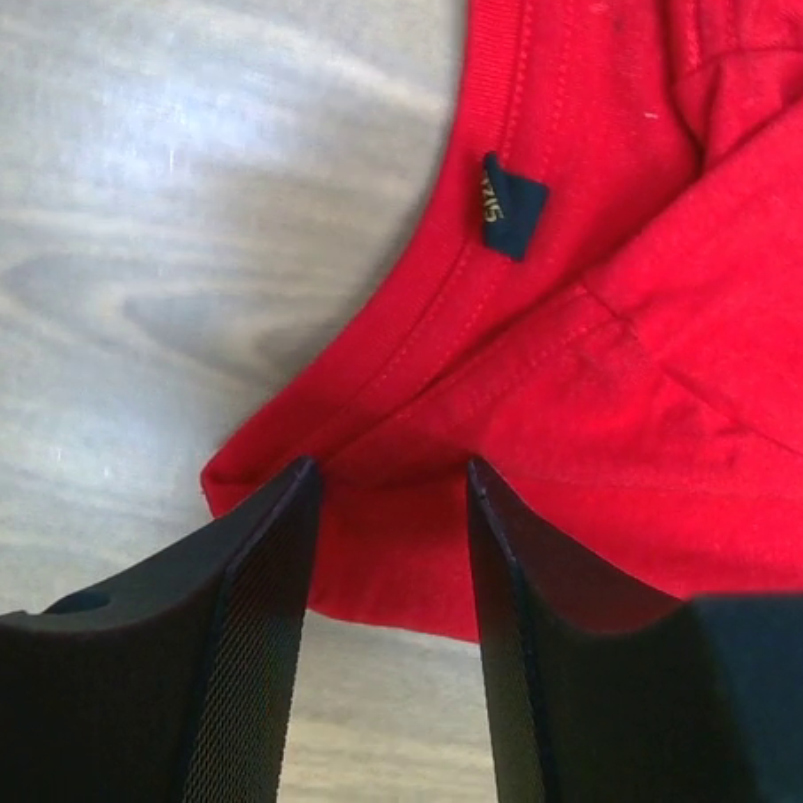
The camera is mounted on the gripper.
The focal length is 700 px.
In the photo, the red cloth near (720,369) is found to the right of the gripper.
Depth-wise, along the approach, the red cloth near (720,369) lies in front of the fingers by two centimetres.
